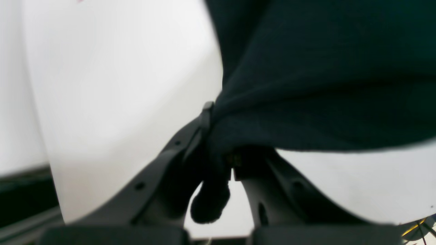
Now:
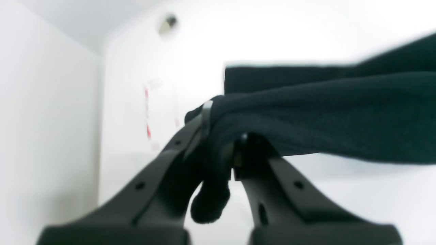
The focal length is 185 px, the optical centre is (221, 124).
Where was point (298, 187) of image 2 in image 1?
on the gripper
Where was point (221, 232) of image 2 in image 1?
[185, 79]
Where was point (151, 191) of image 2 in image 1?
on the gripper
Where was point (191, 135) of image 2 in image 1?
on the gripper
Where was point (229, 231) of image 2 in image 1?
[194, 74]
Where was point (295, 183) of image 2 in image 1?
on the gripper
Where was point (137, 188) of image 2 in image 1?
on the gripper
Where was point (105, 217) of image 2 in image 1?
on the gripper
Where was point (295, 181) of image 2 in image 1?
on the gripper
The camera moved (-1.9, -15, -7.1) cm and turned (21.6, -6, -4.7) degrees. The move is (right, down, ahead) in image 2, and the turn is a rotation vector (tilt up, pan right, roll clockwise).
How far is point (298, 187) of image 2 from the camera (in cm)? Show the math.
Same point in image 1: it moves with the camera, so can't triangulate
Depth ~ 6.4 cm
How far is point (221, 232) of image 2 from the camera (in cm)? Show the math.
Same point in image 1: (185, 79)
Lens distortion: small
Corrected for the turn = (185, 79) rotated by (-21.6, 6, 4.7) degrees = (206, 148)
Disparity in y = 148 - 232 = -84 px
Pixels from centre = 148 - 124 = 24 px
Depth = (focal length * move down - pixels from centre * move ahead) / disparity = (185 * (-15) - 24 * (-7.1)) / (-84) = (-2775 - (-170.4)) / (-84) = -2604.6 / (-84) = 31.0 cm
